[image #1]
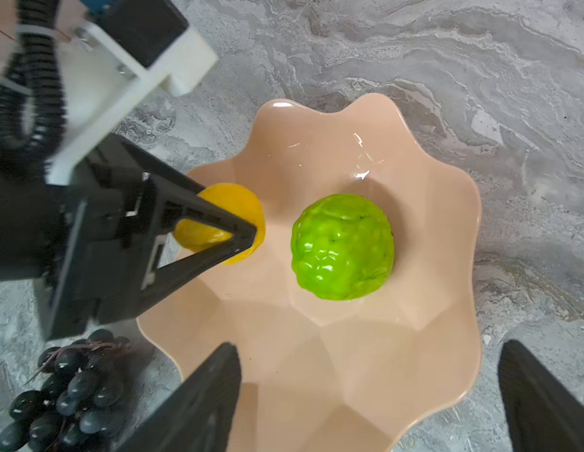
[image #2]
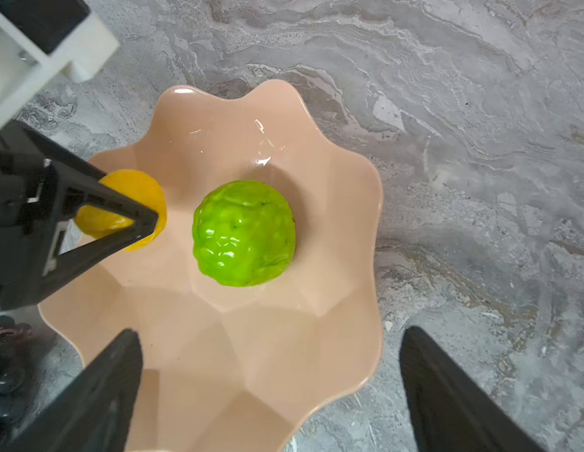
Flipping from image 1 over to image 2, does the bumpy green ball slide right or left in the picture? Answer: left
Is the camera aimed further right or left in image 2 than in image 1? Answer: right
